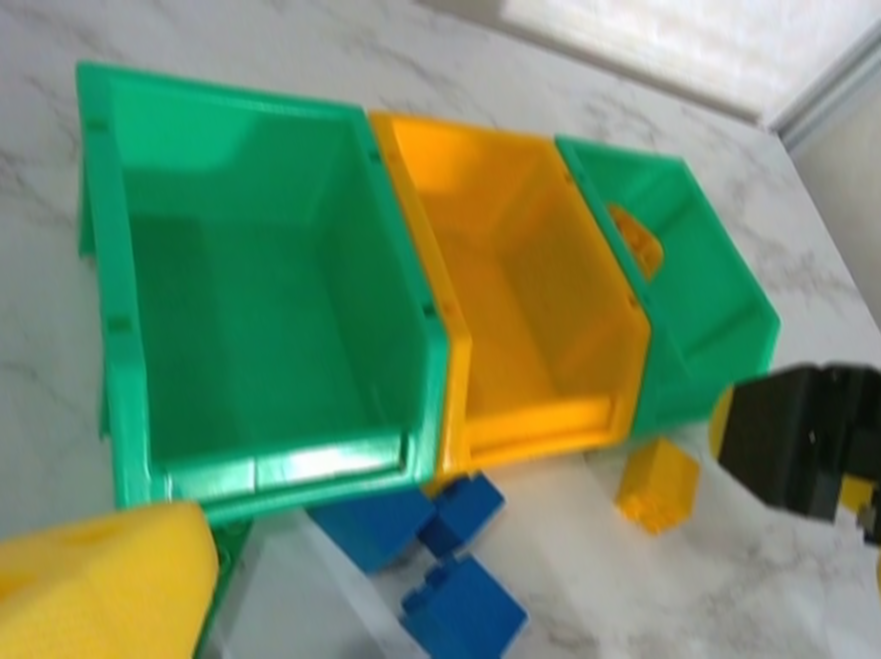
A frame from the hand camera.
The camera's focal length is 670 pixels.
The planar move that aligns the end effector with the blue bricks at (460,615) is 3.6 cm left and 16.6 cm down.
